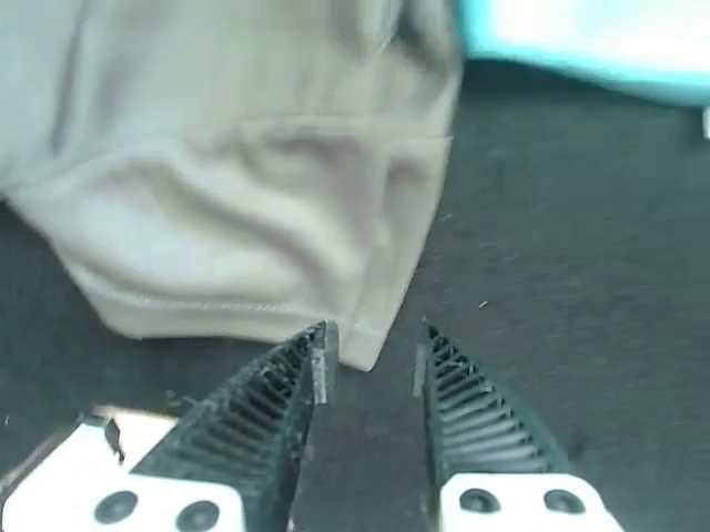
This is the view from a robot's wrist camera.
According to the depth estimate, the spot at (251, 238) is 0.20 metres from the camera.
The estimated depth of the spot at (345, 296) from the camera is 0.21 metres.
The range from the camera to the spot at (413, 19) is 0.18 metres.
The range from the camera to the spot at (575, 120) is 0.20 metres.
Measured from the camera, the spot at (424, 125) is 0.19 metres away.
